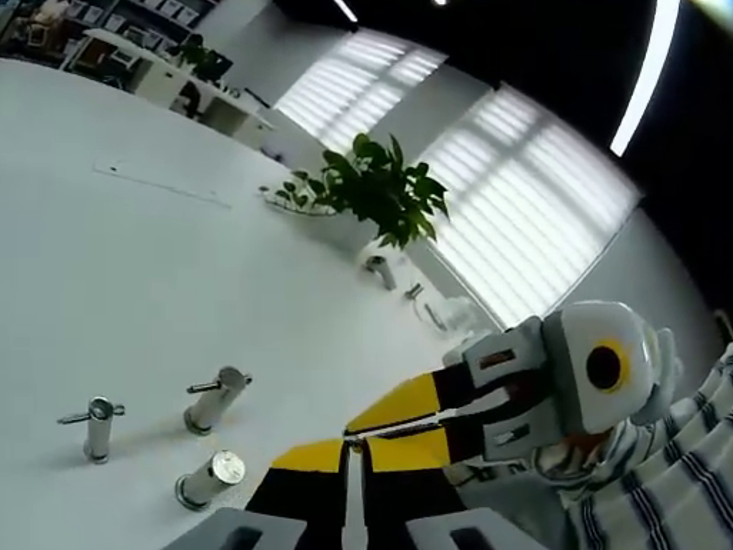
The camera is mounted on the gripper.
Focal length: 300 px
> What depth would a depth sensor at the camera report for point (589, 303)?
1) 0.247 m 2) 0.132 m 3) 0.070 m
2
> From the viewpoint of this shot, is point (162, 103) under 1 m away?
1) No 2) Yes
1
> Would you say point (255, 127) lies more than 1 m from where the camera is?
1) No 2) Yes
2
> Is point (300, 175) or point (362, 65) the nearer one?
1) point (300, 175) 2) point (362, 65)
1
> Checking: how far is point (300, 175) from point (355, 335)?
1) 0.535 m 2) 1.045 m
1
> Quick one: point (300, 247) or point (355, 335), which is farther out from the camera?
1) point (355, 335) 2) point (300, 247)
2
